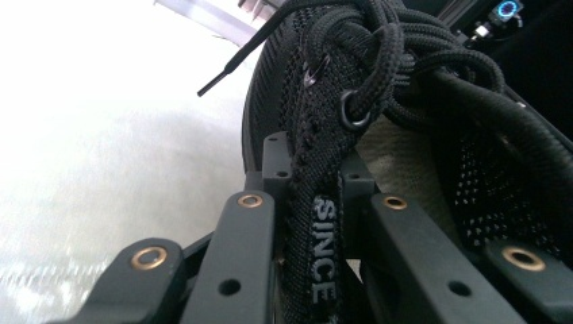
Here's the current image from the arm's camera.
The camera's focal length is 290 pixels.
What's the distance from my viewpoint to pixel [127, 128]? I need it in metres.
0.401 metres
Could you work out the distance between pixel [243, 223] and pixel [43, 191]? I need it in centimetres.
32.6 centimetres
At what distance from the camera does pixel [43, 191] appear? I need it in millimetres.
294 millimetres
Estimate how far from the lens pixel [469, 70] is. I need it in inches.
4.0 inches
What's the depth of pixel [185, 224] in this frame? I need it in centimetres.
36.7 centimetres
